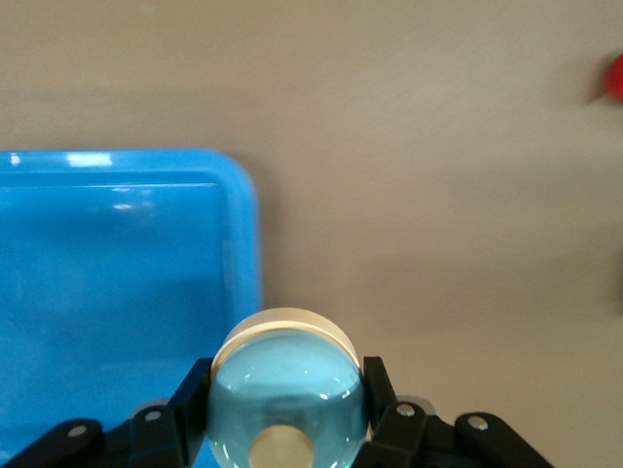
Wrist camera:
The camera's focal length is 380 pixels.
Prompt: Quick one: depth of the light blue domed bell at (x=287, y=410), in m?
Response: around 0.118 m

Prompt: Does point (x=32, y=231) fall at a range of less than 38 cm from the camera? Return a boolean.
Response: true

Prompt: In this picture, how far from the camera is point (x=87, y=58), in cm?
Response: around 25.5 cm

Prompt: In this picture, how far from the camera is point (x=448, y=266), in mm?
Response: around 300 mm

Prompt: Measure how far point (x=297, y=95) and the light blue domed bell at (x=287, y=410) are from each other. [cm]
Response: around 21.5 cm

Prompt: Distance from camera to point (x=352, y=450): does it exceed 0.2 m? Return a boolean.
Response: false

